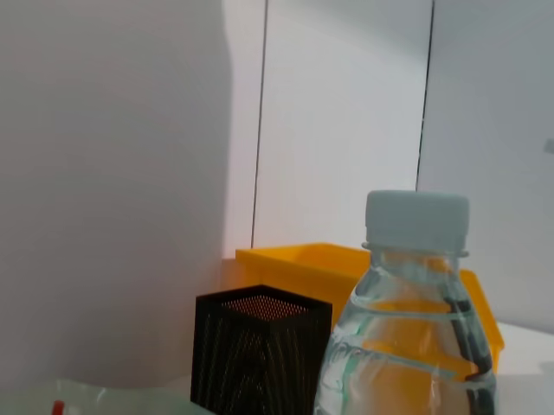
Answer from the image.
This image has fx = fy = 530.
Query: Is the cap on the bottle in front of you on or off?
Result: On
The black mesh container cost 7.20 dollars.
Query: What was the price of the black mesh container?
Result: The black mesh container cost 7.20 dollars.
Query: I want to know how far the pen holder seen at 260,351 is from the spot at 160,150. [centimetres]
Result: 20.9 centimetres
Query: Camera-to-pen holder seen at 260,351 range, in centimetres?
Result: 33.6 centimetres
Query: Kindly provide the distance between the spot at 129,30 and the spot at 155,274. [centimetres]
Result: 20.7 centimetres
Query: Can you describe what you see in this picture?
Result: A clear plastic bottle with a white cap stands beside a black mesh container, with a yellow-orange bin behind them against a pale panelled wall.
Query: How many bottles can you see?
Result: You can see one bottle.
